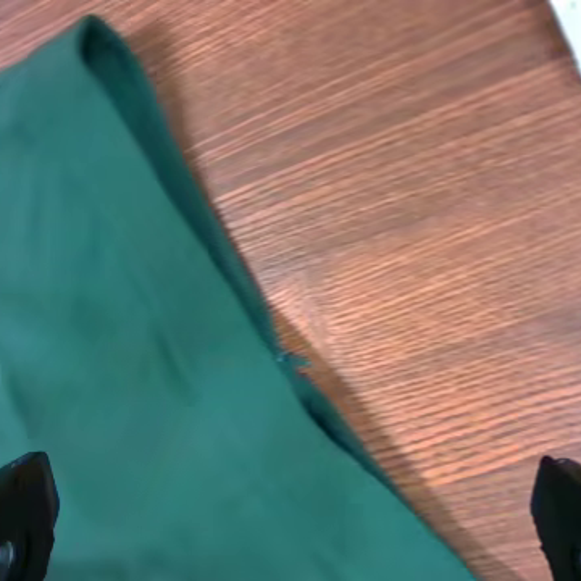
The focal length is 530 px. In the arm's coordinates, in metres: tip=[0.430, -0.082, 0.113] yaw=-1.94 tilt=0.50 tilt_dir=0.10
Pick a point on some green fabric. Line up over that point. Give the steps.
Green fabric: at (33, 315)
Spot straight below the gripper: (379, 378)
Gap right in the picture ≈ -0.172 m
Gap up in the picture ≈ 0.023 m
Picture right, in the arm's axes = (cos(yaw), sin(yaw)) = (cos(-1.94), sin(-1.94)) = (-0.361, -0.933)
Picture up, in the arm's axes = (-sin(yaw), cos(yaw)) = (0.933, -0.361)
Move = gap right × picture right + gap up × picture up = -0.172 × (-0.361, -0.933) + 0.023 × (0.933, -0.361) = (0.084, 0.152) m
New position = tip + move = (0.430, -0.082) + (0.084, 0.152) = (0.514, 0.070) m
Distance to move = √(0.084² + 0.152²) = 0.174 m
Lined up before the move (within 0.02 m)? 0.174 ≥ 0.02, so no
